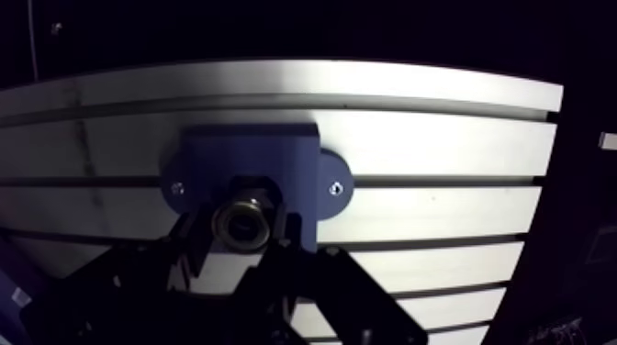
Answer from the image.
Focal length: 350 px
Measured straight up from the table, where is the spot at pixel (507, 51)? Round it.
0 cm
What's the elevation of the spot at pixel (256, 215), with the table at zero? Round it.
5 cm
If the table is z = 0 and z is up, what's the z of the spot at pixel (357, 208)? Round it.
0 cm
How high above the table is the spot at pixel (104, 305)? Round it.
12 cm
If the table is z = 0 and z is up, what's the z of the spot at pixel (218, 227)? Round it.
5 cm
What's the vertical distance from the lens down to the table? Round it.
20 cm
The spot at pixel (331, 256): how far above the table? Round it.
10 cm
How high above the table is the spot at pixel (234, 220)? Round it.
4 cm
